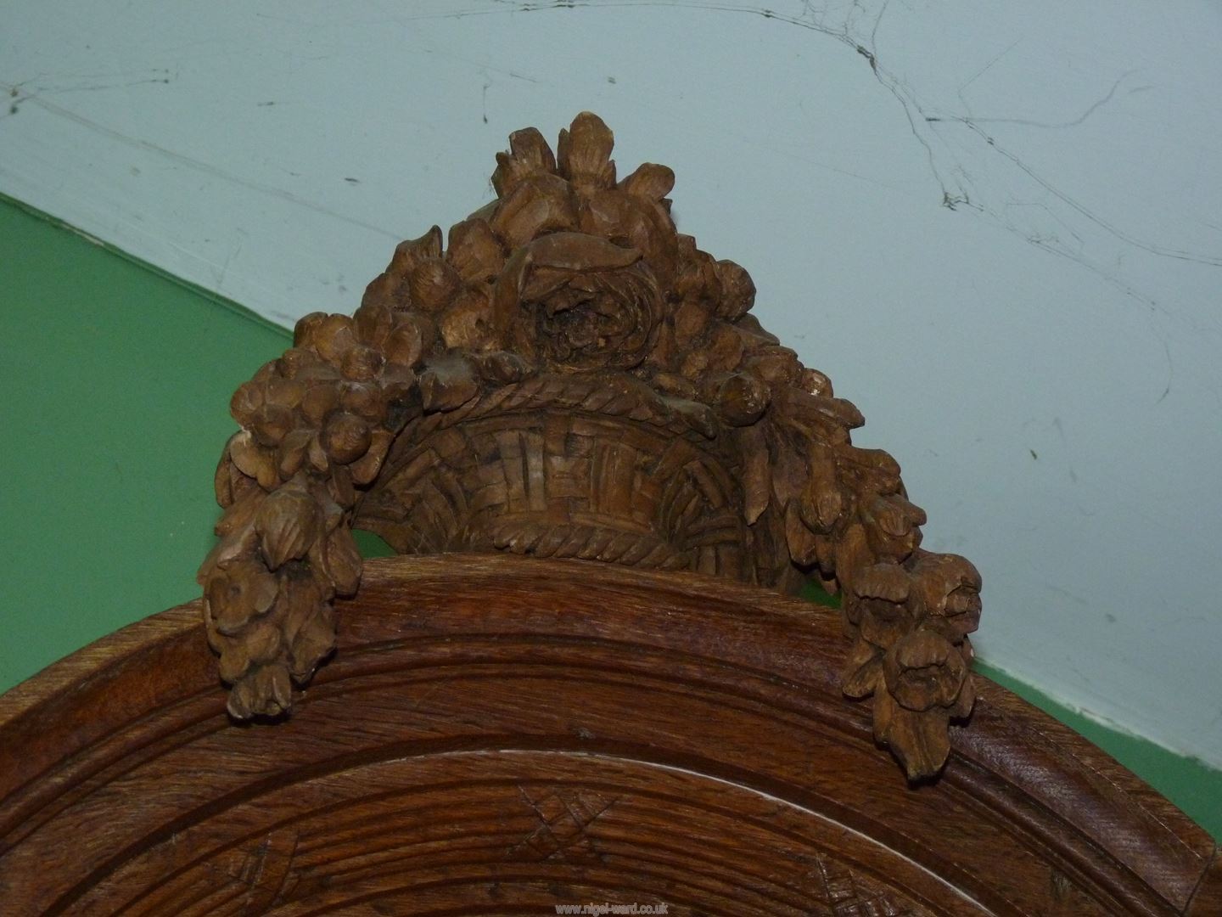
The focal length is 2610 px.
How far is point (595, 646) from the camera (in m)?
1.099
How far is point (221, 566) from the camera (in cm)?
102.4
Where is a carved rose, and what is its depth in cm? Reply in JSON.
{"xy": [582, 302], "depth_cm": 114.7}
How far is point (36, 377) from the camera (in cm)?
141.8
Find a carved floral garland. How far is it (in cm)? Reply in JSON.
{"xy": [572, 321], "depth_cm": 114.9}
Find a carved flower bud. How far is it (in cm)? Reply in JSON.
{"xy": [949, 592], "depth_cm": 105.3}
